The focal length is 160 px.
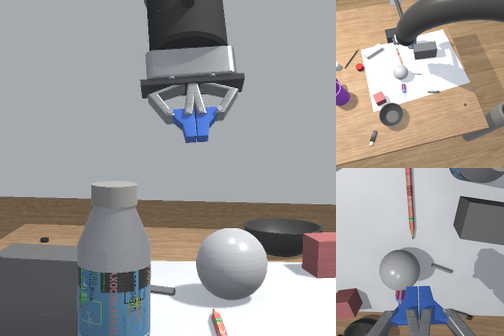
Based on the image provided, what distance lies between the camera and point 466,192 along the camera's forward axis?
0.788 ft

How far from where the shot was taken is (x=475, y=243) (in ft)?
0.90

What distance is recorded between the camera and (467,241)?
273mm

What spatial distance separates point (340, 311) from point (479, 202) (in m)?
0.30

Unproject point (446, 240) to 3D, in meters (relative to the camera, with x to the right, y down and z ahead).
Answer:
(0.045, -0.019, 0.274)

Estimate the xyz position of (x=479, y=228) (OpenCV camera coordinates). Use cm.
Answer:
(7.3, -2.8, 19.9)

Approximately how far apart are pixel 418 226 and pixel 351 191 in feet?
0.38

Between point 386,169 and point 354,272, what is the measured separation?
0.20 m

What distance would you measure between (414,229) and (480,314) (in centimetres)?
22.9

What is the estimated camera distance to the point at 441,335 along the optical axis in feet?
1.23

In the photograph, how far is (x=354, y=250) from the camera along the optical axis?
29.0cm

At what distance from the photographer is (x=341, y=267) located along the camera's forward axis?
12.12 inches

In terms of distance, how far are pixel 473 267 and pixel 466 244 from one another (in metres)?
0.05

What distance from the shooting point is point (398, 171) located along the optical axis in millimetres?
232

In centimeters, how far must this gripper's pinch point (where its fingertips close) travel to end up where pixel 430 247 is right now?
15.6

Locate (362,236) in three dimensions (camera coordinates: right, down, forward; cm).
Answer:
(-10.0, -2.7, 27.8)

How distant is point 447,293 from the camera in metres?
0.32

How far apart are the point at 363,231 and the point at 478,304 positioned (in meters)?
0.27

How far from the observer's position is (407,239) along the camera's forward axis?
27.7 centimetres

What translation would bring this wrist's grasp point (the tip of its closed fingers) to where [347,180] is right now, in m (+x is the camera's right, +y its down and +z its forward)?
(-0.107, -0.139, 0.109)
